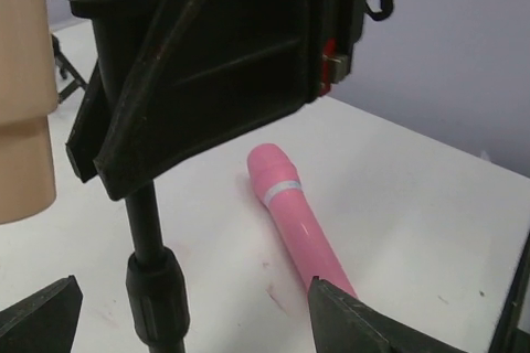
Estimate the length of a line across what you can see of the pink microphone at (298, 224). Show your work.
Actual size ≈ 3.2 cm
Edge pixels: (281, 233), (314, 217)
Size in the image = √((314 - 281)² + (233 - 217)²) = 37 px
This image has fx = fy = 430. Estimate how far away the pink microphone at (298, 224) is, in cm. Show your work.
Distance from the camera = focal length · actual size / size in the image = 430 · 3.2 / 37 = 37.2 cm
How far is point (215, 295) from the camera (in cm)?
35.1
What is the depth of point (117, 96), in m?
0.128
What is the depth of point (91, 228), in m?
0.392
